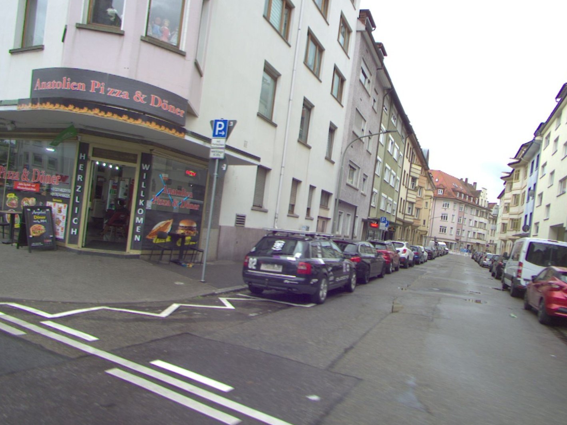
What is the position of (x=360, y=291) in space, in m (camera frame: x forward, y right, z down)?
(11.63, 2.32, 2.28)

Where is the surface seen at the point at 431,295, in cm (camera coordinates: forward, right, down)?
(1227, 471, 254)

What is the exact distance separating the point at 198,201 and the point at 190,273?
113 inches

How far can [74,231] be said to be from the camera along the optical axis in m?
9.81

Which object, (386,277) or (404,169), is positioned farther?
(404,169)

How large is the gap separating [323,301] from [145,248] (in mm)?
4778

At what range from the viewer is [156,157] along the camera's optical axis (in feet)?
34.4

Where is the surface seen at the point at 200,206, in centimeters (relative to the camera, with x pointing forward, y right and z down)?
(1197, -249, -16)

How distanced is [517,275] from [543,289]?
16.1ft

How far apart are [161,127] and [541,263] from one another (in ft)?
44.5

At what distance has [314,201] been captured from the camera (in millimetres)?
20583

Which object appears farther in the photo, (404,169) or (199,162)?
(404,169)

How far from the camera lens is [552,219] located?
100ft

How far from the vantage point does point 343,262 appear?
411 inches

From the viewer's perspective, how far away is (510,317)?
391 inches

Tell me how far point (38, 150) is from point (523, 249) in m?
17.2

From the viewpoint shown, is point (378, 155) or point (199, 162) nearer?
point (199, 162)

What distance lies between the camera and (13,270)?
765cm

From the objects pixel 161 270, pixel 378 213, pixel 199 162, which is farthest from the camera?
pixel 378 213

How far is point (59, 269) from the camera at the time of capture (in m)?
8.18

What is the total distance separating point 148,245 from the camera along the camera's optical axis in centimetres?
1029

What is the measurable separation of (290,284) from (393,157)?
3287 centimetres

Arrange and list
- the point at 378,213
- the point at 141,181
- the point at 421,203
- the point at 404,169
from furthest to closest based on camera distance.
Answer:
the point at 421,203
the point at 404,169
the point at 378,213
the point at 141,181
